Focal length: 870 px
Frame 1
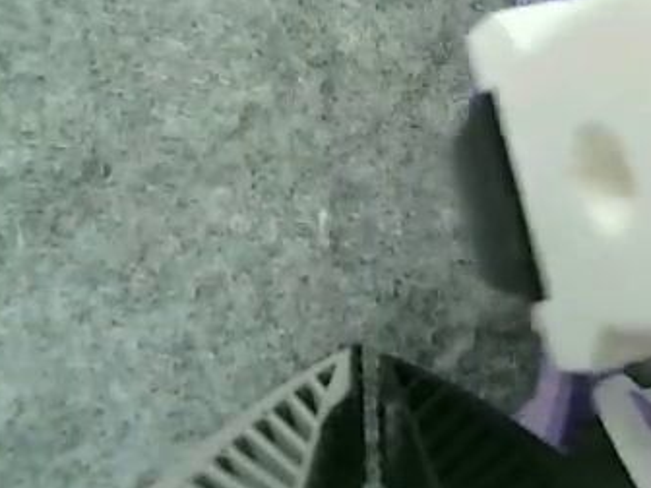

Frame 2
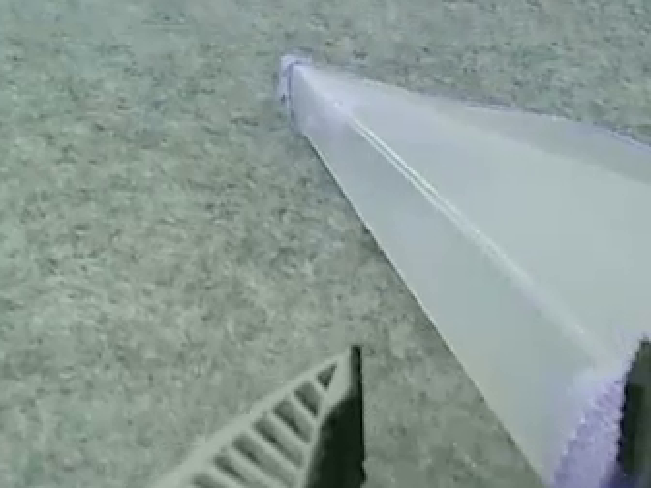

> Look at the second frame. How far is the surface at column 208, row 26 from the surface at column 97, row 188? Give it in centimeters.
10.6
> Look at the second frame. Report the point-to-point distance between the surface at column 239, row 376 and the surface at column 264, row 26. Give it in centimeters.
18.0
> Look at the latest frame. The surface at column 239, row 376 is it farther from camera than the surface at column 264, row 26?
No
